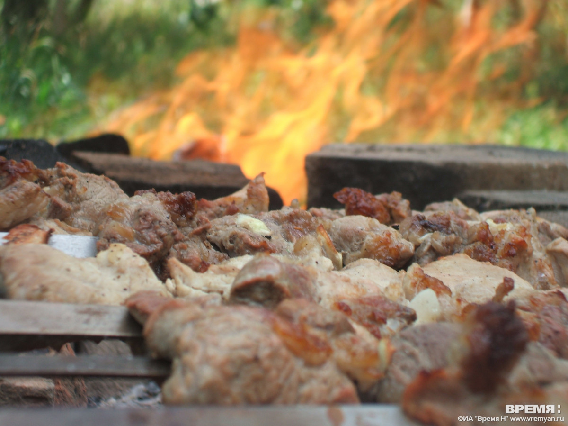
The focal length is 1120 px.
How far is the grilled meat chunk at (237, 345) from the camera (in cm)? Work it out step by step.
Edges: (148, 348), (330, 348)
True size: about 7.9 cm
Size in the image = 330 - 148 = 182 px
Distance = focal length * true size / size in the image = 1120 * 7.9 / 182 = 48.6 cm
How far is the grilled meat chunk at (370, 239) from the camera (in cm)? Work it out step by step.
Edges: (330, 236), (412, 244)
True size: about 4.5 cm
Size in the image = sqrt((412 - 330)^2 + (244 - 236)^2) = 82 px
Distance = focal length * true size / size in the image = 1120 * 4.5 / 82 = 61.5 cm
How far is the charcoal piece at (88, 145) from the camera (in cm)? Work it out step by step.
Edges: (56, 147), (128, 144)
True size: about 7.1 cm
Size in the image = sqrt((128 - 56)^2 + (147 - 144)^2) = 72 px
Distance = focal length * true size / size in the image = 1120 * 7.1 / 72 = 110.4 cm
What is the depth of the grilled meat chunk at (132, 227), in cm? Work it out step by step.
Edges: (95, 233), (180, 232)
True size: about 4.3 cm
Size in the image = sqrt((180 - 95)^2 + (233 - 232)^2) = 85 px
Distance = focal length * true size / size in the image = 1120 * 4.3 / 85 = 56.7 cm
